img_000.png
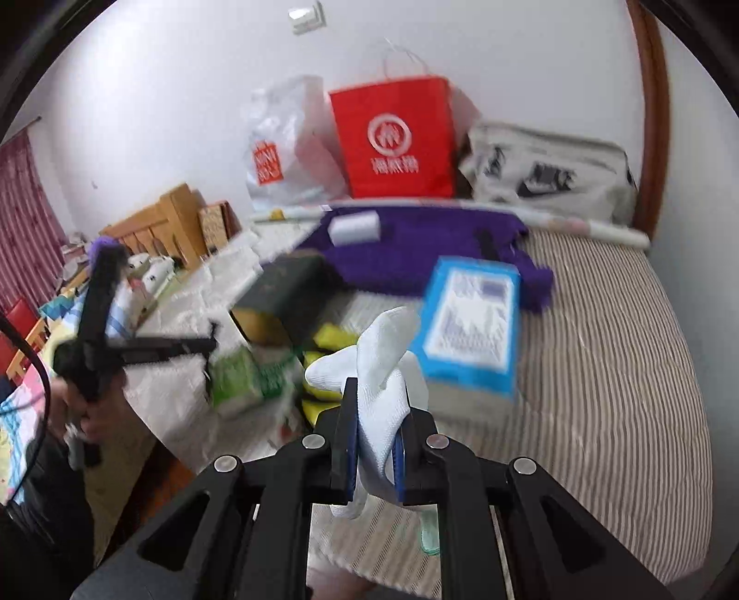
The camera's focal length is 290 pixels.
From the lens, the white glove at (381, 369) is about 4.2 inches away.
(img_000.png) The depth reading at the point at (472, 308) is 9.5 inches.
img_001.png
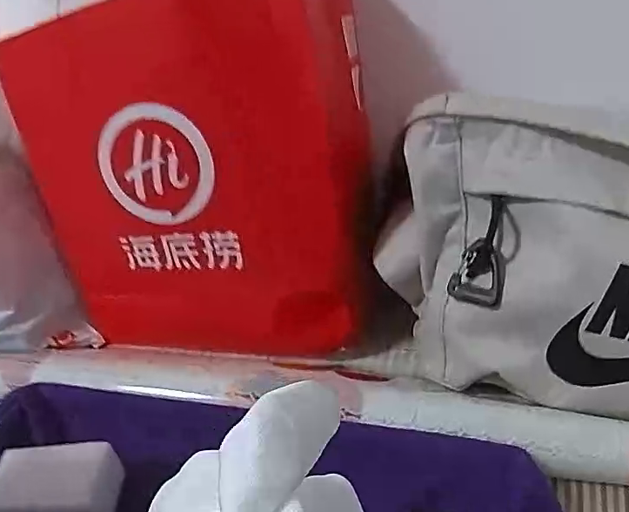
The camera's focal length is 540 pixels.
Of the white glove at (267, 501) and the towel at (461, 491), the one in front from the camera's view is the white glove.
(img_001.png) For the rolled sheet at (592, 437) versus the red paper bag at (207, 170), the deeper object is the red paper bag.
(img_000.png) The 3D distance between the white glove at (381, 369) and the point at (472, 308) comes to 6.3 inches.
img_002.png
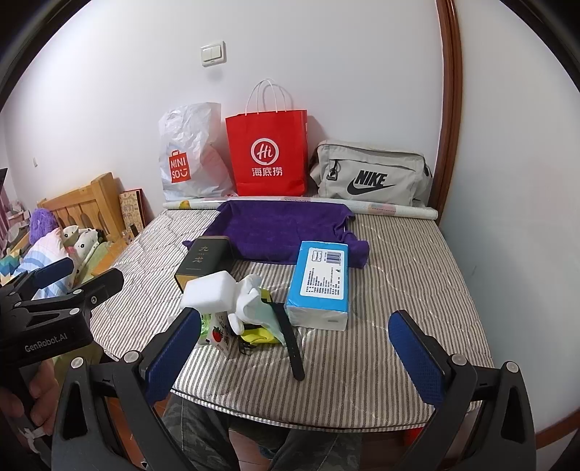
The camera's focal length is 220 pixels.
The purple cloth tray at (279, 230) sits 22.1 inches from the camera.
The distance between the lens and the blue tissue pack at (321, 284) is 13.3 inches.
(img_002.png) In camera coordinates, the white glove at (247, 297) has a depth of 11.6 inches.
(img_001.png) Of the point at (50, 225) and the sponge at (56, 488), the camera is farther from the point at (50, 225).
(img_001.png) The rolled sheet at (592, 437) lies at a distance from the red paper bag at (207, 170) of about 10.9 inches.
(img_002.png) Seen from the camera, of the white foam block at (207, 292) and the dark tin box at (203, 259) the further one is the dark tin box.
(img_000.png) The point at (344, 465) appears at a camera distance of 2.7 inches.
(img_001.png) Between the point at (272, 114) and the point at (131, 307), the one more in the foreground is the point at (272, 114).
